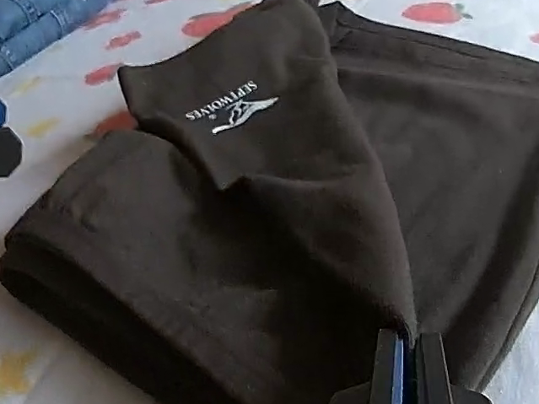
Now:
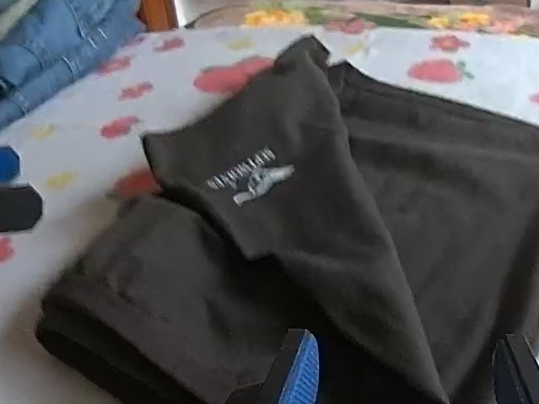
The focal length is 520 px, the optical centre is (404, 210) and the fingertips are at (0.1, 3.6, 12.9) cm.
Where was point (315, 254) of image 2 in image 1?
[291, 178]
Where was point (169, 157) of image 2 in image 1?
[145, 89]
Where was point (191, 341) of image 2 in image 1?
[155, 271]
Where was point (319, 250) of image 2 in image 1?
[296, 175]
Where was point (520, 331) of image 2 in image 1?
[521, 266]
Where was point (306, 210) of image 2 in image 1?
[286, 137]
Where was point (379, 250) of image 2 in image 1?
[362, 170]
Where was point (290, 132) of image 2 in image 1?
[276, 66]
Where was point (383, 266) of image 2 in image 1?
[367, 192]
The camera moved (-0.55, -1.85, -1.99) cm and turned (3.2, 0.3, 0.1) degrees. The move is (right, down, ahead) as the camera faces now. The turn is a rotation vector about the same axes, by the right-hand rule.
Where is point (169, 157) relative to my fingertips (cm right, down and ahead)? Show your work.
Same point in image 1: (145, 89)
Lens distortion: too large to triangulate
Depth by eye ≈ 26.4 cm
Right of the camera ≈ -12.9 cm
Down from the camera ≈ -2.9 cm
Offset = (right, down, depth) - fingertips = (-12.9, -2.9, 26.4) - (0.1, 3.6, 12.9) = (-13.0, -6.5, 13.5) cm
Between the fingers? no
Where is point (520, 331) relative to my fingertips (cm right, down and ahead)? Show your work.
Same point in image 1: (521, 266)
Lens distortion: too large to triangulate
Depth by eye ≈ 19.0 cm
Right of the camera ≈ 4.4 cm
Down from the camera ≈ 4.6 cm
Offset = (right, down, depth) - fingertips = (4.4, 4.6, 19.0) - (0.1, 3.6, 12.9) = (4.3, 1.0, 6.1) cm
Between the fingers? no
